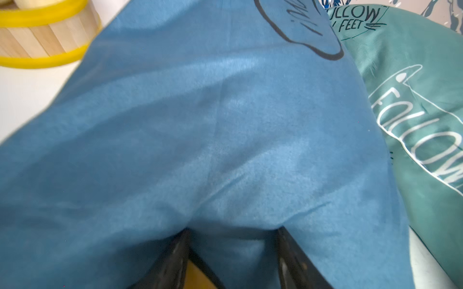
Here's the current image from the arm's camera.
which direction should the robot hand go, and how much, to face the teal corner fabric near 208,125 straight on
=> left by 1.2 cm, up by 5.6 cm
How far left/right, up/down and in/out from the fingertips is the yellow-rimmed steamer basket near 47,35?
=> left by 22.9 cm, up by 10.8 cm, forward by 17.5 cm
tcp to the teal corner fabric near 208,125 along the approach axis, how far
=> ~1.8 cm
